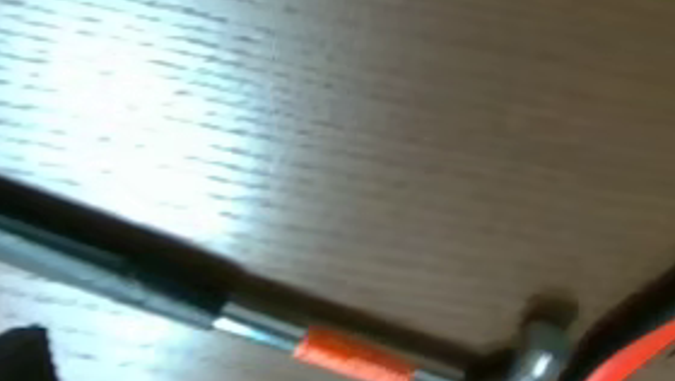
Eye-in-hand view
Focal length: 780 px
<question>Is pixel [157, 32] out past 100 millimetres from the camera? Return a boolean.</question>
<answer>true</answer>
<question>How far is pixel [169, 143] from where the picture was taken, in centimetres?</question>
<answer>roughly 21.4 centimetres</answer>
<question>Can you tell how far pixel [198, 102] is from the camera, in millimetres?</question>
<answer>roughly 208 millimetres</answer>
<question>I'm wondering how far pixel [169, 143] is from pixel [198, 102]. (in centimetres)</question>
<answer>roughly 1.5 centimetres</answer>
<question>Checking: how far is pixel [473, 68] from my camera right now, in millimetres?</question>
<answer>roughly 197 millimetres</answer>
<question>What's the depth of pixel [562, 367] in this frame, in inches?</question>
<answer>roughly 9.7 inches</answer>
